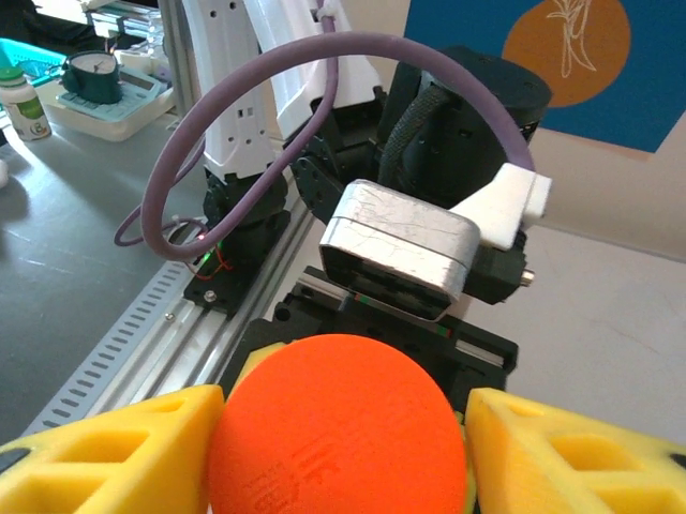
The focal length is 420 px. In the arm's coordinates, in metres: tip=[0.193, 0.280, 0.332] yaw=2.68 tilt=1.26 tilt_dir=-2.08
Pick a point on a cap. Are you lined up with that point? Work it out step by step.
Cap: pixel (338, 428)
Going straight down, the gripper lands at: (346, 407)
Error right in the picture ≈ -0.004 m
Error up in the picture ≈ -0.011 m
Picture right, in the arm's axes = (cos(yaw), sin(yaw)) = (cos(2.68), sin(2.68)) = (-0.895, 0.445)
Picture up, in the arm's axes = (-sin(yaw), cos(yaw)) = (-0.445, -0.895)
Move = error right · picture right + error up · picture up = -0.004 · (-0.895, 0.445) + (-0.011) · (-0.445, -0.895) = (0.008, 0.008) m
Goal = tip + move = (0.193, 0.280) + (0.008, 0.008) = (0.201, 0.288) m
Length of the move = √(0.008² + 0.008²) = 0.011 m
Lined up (within 0.02 m)? 0.011 < 0.02, so yes
